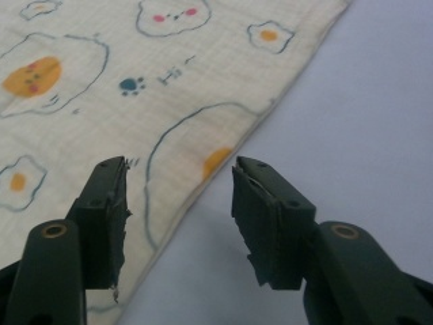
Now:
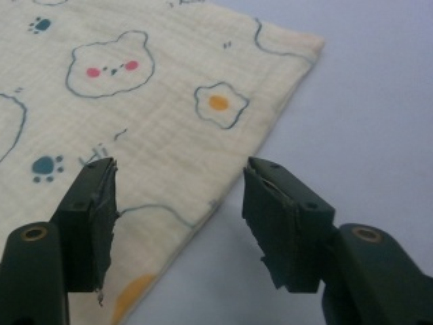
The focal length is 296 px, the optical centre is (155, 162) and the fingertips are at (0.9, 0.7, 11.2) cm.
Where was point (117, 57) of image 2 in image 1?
[177, 7]
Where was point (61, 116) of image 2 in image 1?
[137, 50]
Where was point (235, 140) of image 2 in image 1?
[286, 59]
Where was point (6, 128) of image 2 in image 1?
[92, 60]
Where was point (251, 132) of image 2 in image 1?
[299, 53]
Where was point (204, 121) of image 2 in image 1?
[257, 49]
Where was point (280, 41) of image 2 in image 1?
out of view
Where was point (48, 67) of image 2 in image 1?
[119, 16]
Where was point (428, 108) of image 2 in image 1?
out of view
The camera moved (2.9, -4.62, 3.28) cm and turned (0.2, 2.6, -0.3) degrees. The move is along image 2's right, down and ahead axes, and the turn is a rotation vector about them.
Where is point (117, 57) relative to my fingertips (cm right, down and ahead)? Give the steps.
Match in image 1: (177, 7)
Lens distortion: small
Corrected for the turn = (177, 7) rotated by (-0.2, -2.6, 0.3) degrees = (164, 9)
Shift in y = 9 - 57 = -48 px
Pixels from centre = 9 - 162 = -153 px
Depth = (focal length * move down - pixels from centre * move ahead) / shift = (296 * (-4.62) - (-153) * 3.28) / (-48) = (-1367.52 - (-501.84)) / (-48) = -865.68 / (-48) = 18.0 cm
Right of the camera = (x - centre x) * depth / focal length = (117 - 155) * 18.0 / 296 = -2.3 cm
Down from the camera = (y - centre y) * depth / focal length = (57 - 162) * 18.0 / 296 = -6.4 cm
Offset = (right, down, depth) - fingertips = (-2.3, -6.4, 18.0) - (0.9, 0.7, 11.2) = (-3.2, -7.1, 6.8) cm
Between the fingers? no
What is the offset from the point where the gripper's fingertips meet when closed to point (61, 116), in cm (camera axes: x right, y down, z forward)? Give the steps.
Match in image 1: (137, 50)
Lens distortion: small
Corrected for the turn = (137, 50) rotated by (-0.2, -2.6, 0.3) degrees = (124, 51)
Shift in y = 51 - 116 = -65 px
Pixels from centre = 51 - 162 = -111 px
Depth = (focal length * move down - pixels from centre * move ahead) / shift = (296 * (-4.62) - (-111) * 3.28) / (-65) = (-1367.52 - (-364.08)) / (-65) = -1003.44 / (-65) = 15.4 cm
Right of the camera = (x - centre x) * depth / focal length = (61 - 155) * 15.4 / 296 = -4.9 cm
Down from the camera = (y - centre y) * depth / focal length = (116 - 162) * 15.4 / 296 = -2.4 cm
Offset = (right, down, depth) - fingertips = (-4.9, -2.4, 15.4) - (0.9, 0.7, 11.2) = (-5.8, -3.1, 4.2) cm
Between the fingers? no
